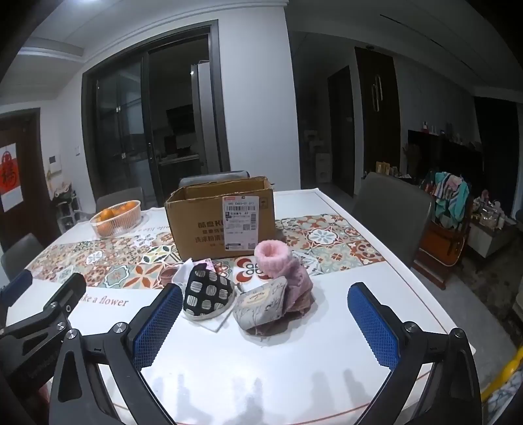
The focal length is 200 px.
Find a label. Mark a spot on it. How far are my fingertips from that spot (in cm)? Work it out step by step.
Where the fingertips would meet: pixel (266, 280), depth ≈ 12.9 cm
Label: pixel (240, 210), depth ≈ 40.5 cm
Forward = object depth - fingertip depth = 40.5 - 12.9 = 27.6 cm
Right of the fingertips ≈ -4.9 cm
Down from the fingertips ≈ -6.7 cm
Total distance = √(forward² + right² + down²) = √(27.6² + (-4.9)² + (-6.7)²) = 28.8 cm
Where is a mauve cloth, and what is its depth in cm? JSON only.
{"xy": [298, 288], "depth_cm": 27.6}
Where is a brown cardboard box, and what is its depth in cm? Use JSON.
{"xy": [195, 208], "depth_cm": 39.2}
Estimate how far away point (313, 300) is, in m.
0.315
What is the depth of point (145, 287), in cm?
36.7
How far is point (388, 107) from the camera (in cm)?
201.7
